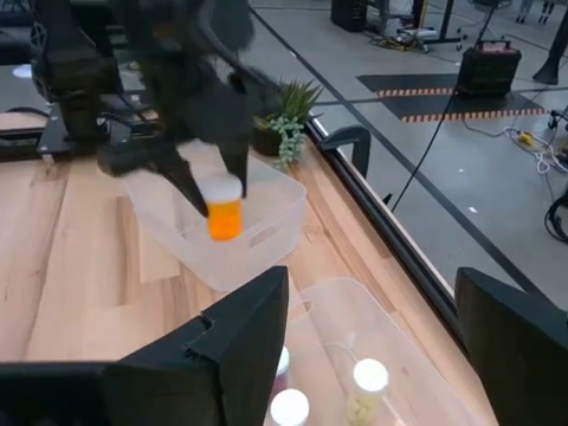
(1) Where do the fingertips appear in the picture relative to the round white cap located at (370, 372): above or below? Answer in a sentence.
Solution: The fingertips appear above the round white cap located at (370, 372) in the picture.
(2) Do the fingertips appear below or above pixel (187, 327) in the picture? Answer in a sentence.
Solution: The fingertips appear above pixel (187, 327) in the picture.
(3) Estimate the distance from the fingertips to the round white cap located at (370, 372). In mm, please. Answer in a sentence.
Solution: Distance from the claw tips to the round white cap located at (370, 372) is estimated at 211 millimeters.
